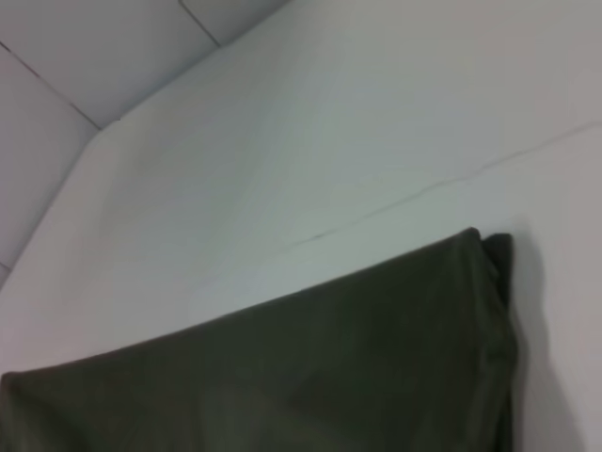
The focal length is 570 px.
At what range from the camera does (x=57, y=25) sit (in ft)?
3.542

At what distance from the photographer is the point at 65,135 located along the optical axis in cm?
121.3

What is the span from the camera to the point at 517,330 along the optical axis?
0.307 m

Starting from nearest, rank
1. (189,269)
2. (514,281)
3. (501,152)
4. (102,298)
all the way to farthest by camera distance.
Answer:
1. (514,281)
2. (501,152)
3. (189,269)
4. (102,298)

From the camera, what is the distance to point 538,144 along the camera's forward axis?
38.4 cm

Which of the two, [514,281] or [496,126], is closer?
[514,281]

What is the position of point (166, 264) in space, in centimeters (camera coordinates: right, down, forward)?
(-15.6, 4.0, 63.9)

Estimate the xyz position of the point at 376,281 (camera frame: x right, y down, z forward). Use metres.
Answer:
(0.048, 0.036, 0.392)

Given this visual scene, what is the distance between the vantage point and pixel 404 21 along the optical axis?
63.5 cm

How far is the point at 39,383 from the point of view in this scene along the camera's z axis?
0.627 m

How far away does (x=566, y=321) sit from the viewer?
29.3 centimetres

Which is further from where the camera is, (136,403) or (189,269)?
(189,269)

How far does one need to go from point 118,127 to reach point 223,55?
30.9 centimetres

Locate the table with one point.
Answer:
(283, 141)

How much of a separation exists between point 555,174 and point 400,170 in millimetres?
133

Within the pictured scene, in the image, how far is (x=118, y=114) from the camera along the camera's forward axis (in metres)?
1.227

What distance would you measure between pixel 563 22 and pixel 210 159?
0.451 metres

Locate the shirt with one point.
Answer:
[310, 378]

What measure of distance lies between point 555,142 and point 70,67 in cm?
103.8
